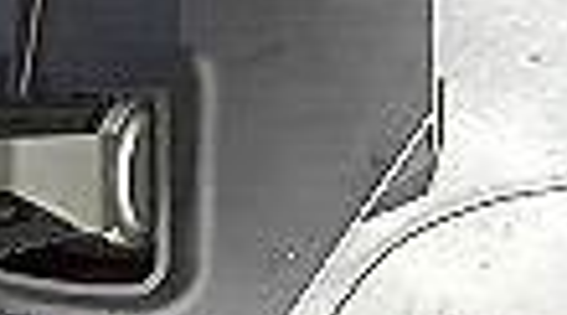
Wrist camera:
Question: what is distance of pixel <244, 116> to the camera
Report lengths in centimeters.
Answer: 40.6

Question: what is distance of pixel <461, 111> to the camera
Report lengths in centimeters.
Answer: 68.0

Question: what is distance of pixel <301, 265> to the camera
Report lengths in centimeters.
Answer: 39.4

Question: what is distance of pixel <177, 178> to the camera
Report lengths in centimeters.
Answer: 39.9

